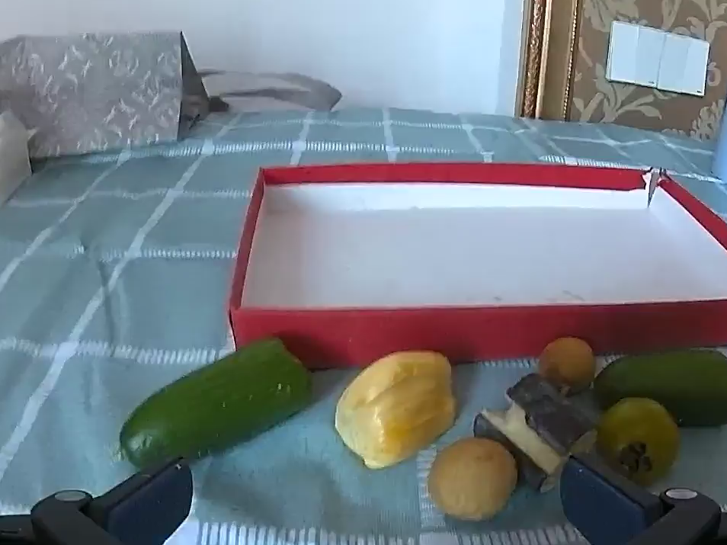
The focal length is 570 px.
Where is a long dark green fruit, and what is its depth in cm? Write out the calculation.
Location: (251, 391)
Edges: (195, 370), (232, 445)
Size in pixels = √((232 - 195)² + (445 - 370)²) = 84 px
Actual size ≈ 3.2 cm
Distance from the camera = focal length · actual size / size in pixels = 570 · 3.2 / 84 = 21.7 cm
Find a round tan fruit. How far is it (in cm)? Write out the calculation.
Location: (470, 483)
Edges: (451, 516), (492, 441)
Size in pixels = √((492 - 451)² + (516 - 441)²) = 85 px
Actual size ≈ 3.0 cm
Distance from the camera = focal length · actual size / size in pixels = 570 · 3.0 / 85 = 20.1 cm
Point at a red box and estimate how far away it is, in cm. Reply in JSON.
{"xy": [462, 260], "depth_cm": 35.0}
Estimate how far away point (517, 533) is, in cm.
18.9
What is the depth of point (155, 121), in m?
0.524
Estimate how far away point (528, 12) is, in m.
0.675
